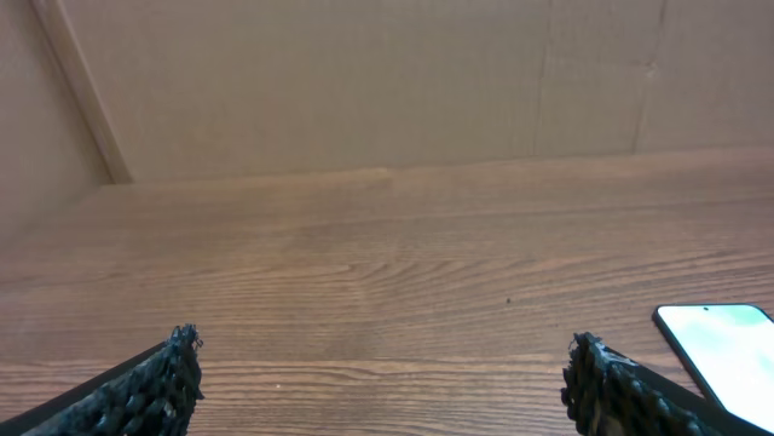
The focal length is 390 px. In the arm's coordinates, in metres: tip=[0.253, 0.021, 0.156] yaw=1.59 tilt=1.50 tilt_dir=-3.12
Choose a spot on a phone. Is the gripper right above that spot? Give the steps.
Phone: pixel (718, 334)
Spot straight below the gripper: below the picture
Error right in the picture: about 0.231 m
Error up in the picture: about 0.139 m
Picture right, in the arm's axes = (cos(yaw), sin(yaw)) = (cos(1.59), sin(1.59)) = (-0.019, 1.000)
Picture up, in the arm's axes = (-sin(yaw), cos(yaw)) = (-1.000, -0.019)
Move = error right * picture right + error up * picture up = 0.231 * (-0.019, 1.000) + 0.139 * (-1.000, -0.019) = (-0.143, 0.228) m
Goal = tip + move = (0.253, 0.021) + (-0.143, 0.228) = (0.110, 0.249) m
Distance to move = sqrt((-0.143)^2 + 0.228^2) = 0.269 m
Lined up (within 0.02 m)? 0.269 >= 0.02, so no
